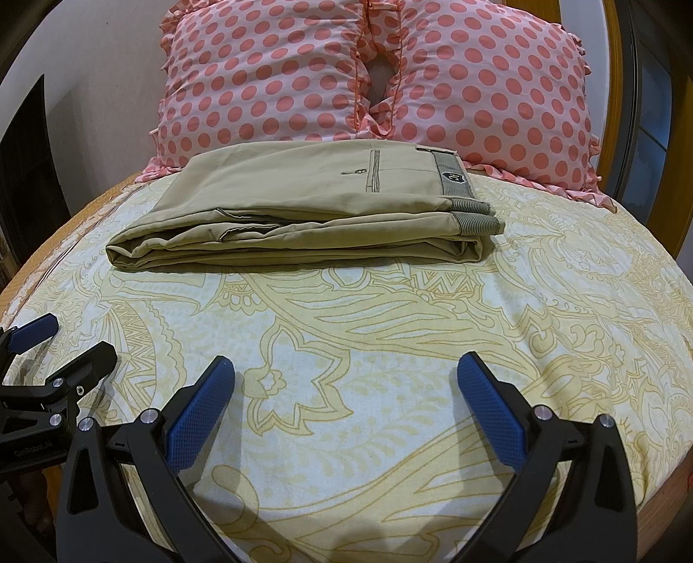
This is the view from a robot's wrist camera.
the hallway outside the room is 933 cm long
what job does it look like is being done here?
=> folding clothes on a bed
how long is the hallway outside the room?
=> the hallway is 933 cm long.
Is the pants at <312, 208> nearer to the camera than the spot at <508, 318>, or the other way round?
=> The spot at <508, 318>, by the look of it.
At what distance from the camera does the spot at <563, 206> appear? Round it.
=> 11 inches.
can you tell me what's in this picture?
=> a folded khaki garment lies on a bed with a pale yellow patterned sheet, with two pink polka dot pillows behind it and black and blue gripper fingers in front.
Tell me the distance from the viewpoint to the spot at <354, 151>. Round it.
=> Roughly 12 inches from the viewpoint.
